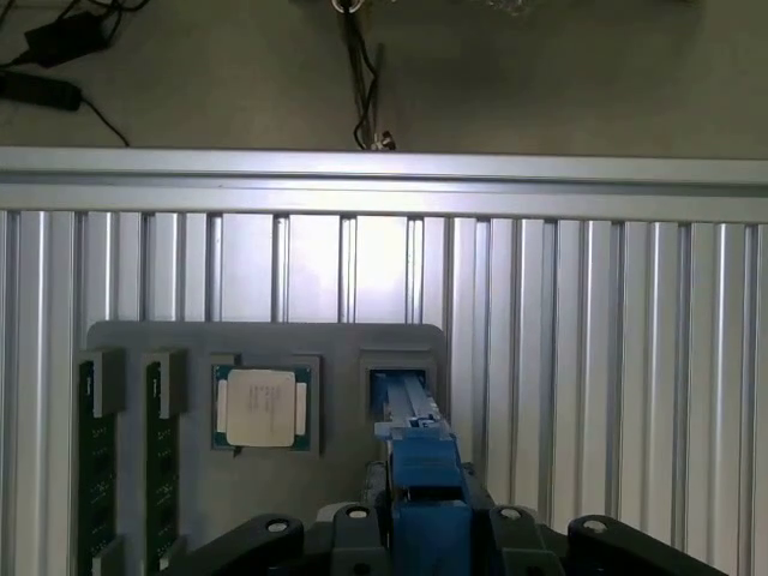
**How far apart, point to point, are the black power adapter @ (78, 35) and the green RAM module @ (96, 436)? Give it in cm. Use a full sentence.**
The real-world distance between the black power adapter @ (78, 35) and the green RAM module @ (96, 436) is approximately 122cm.

